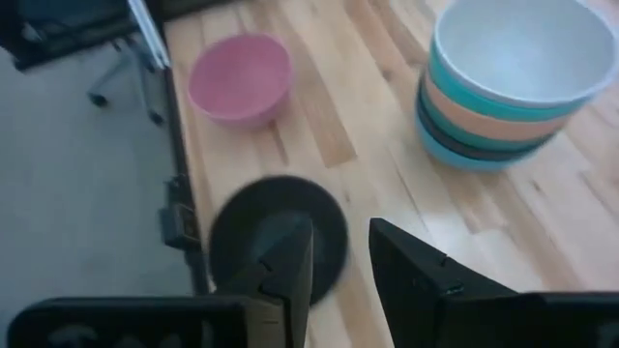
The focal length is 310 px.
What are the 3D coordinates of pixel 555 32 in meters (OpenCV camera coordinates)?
(0.240, -0.140, 0.303)

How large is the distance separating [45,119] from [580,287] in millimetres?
2196

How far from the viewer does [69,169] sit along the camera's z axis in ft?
4.92

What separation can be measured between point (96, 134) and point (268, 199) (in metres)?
1.59

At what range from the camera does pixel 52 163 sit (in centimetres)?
152.4

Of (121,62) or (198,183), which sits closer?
(198,183)

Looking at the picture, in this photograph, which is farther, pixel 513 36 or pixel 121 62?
pixel 121 62

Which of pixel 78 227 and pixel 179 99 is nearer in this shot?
pixel 179 99

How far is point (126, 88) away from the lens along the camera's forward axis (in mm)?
1676

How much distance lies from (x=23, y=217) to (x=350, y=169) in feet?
5.57

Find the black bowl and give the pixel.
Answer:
(276, 237)

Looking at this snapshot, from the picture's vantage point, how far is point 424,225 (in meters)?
0.38

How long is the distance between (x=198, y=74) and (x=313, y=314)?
0.35m

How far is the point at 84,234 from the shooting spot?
133.9 centimetres

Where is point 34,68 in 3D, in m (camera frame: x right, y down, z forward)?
(-0.528, -0.206, 0.594)

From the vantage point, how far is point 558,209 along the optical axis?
14.58 inches

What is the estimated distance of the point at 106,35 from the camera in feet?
1.92

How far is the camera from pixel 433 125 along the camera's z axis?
0.34 meters
